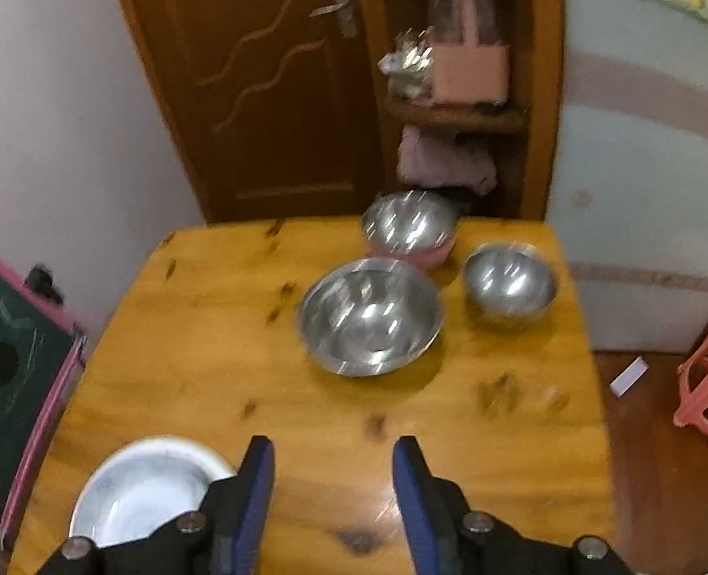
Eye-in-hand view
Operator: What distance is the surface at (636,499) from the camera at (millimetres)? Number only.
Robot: 760
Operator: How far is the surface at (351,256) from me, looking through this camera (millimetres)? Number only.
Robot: 545
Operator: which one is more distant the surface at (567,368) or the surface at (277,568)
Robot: surface at (567,368)
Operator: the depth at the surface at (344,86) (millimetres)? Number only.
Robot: 1278
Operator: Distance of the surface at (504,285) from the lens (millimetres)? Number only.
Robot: 428
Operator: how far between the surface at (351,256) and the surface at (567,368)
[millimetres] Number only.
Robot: 315
